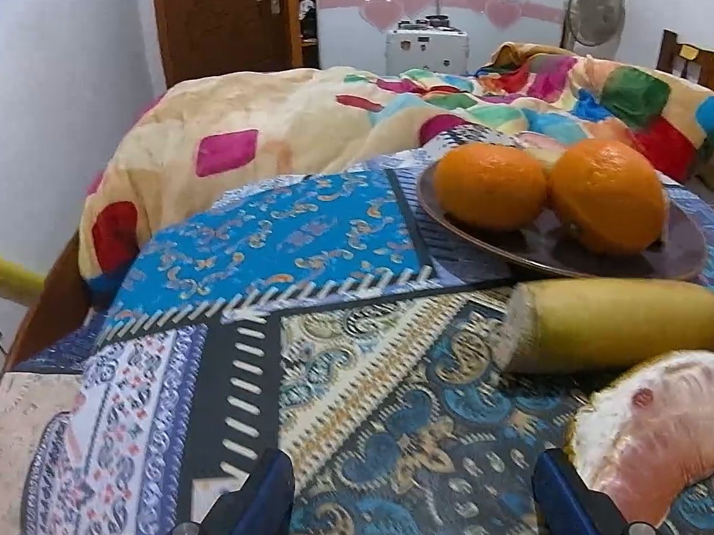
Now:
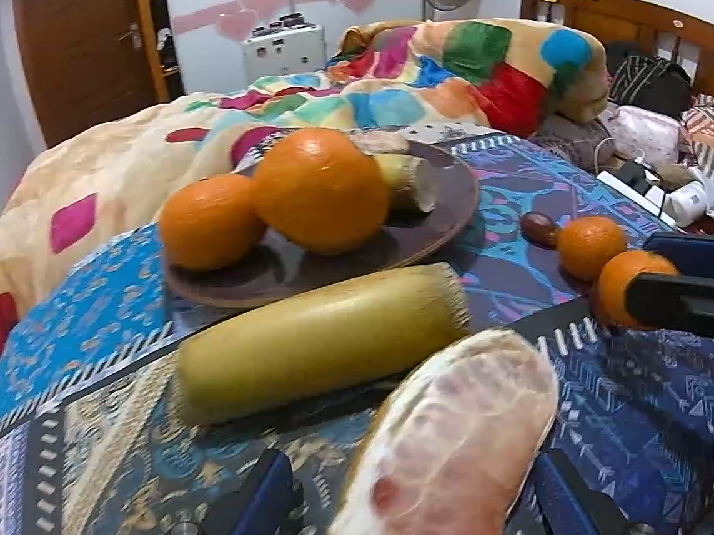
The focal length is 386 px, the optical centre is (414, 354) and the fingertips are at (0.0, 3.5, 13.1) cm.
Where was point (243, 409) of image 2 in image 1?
[571, 365]
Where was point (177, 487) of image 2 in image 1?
[481, 431]
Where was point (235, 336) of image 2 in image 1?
[585, 296]
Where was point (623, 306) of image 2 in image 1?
out of view
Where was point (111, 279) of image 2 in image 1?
[325, 208]
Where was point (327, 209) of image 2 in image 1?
[640, 216]
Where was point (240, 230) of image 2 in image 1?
[535, 204]
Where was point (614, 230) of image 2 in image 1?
out of view
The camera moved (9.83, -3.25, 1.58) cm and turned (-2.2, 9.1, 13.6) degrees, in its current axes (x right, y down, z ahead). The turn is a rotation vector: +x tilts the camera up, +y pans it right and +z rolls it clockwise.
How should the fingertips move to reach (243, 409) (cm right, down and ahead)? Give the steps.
Same point in image 1: (571, 365)
Lens distortion: too large to triangulate
Estimated depth ≈ 12.7 cm
Right of the camera ≈ -6.1 cm
Down from the camera ≈ 2.0 cm
Offset = (right, down, depth) − fingertips = (-6.1, 2.0, 12.7) − (0.0, 3.5, 13.1) = (-6.1, -1.5, -0.4) cm
Would the fingertips close on that exact spot? no
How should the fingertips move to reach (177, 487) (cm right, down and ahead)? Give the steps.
Same point in image 1: (481, 431)
Lens distortion: too large to triangulate
Estimated depth ≈ 12.0 cm
Right of the camera ≈ -9.1 cm
Down from the camera ≈ 5.1 cm
Offset = (right, down, depth) − fingertips = (-9.1, 5.1, 12.0) − (0.0, 3.5, 13.1) = (-9.1, 1.6, -1.1) cm
Would the fingertips close on that exact spot? no
